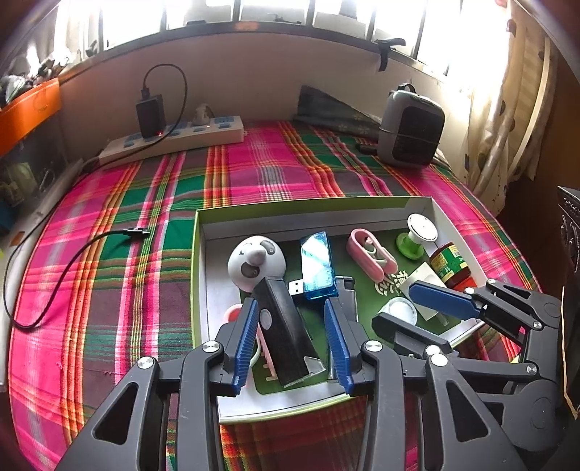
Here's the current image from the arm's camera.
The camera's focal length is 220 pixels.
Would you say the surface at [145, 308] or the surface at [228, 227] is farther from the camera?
the surface at [228, 227]
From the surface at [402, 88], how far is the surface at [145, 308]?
around 458 mm
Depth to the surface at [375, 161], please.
around 338 mm
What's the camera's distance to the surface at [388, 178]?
around 301 mm
